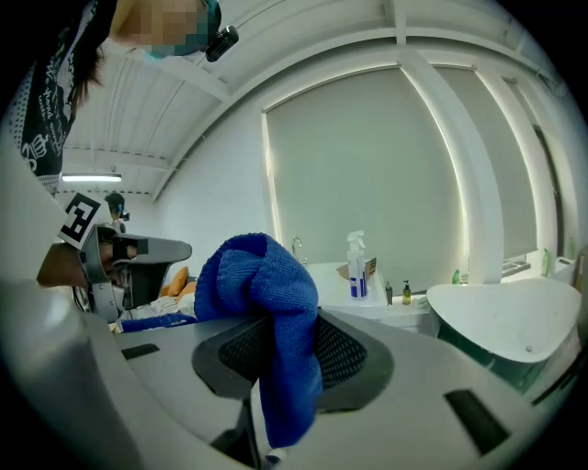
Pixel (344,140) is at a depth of 92 centimetres.
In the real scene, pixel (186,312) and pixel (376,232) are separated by 166 centimetres, point to point.
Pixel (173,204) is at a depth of 216 centimetres.
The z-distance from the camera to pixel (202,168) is 164 centimetres.
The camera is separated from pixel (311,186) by 108 centimetres.
